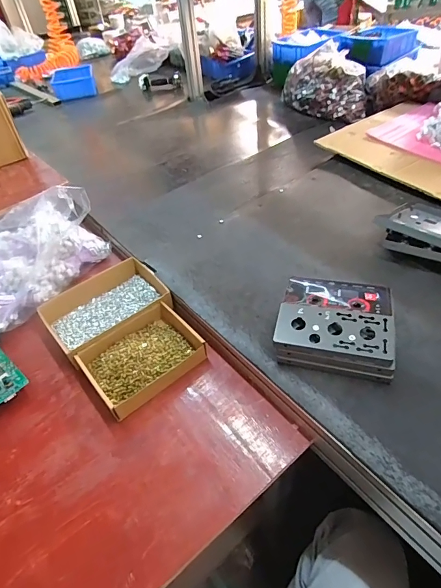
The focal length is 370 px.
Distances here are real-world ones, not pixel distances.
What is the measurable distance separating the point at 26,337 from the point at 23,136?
102.6cm

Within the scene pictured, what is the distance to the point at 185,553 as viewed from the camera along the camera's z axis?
0.44m

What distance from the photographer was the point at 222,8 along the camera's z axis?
1568 millimetres

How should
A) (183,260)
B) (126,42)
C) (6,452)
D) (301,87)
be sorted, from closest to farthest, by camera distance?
1. (6,452)
2. (183,260)
3. (301,87)
4. (126,42)

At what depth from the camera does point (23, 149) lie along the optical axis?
41.10 inches

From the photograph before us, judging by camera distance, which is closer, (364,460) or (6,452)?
(364,460)

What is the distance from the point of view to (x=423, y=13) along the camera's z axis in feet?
6.67

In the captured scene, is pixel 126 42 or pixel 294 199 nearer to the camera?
pixel 294 199

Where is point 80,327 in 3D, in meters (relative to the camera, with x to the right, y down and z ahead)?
(-0.257, 0.062, 0.683)

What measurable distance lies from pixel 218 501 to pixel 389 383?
274 mm

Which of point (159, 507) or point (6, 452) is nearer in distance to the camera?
point (159, 507)

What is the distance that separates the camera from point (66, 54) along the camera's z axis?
77.34 inches

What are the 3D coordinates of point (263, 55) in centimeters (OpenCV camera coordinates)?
(16.8, -94.2, 146.3)

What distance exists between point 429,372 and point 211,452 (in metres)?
0.32

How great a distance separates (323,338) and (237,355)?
13.9 cm

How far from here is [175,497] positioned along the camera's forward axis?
47.7cm

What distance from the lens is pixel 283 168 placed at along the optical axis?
976 millimetres

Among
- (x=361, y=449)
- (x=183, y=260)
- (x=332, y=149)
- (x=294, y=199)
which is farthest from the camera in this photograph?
(x=332, y=149)

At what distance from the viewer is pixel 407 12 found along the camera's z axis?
2144 millimetres

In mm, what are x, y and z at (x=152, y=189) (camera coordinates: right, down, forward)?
(-180, -277, 982)

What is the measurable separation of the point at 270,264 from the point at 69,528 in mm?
512

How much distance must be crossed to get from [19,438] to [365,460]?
49.1 cm

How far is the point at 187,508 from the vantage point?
1.536 ft
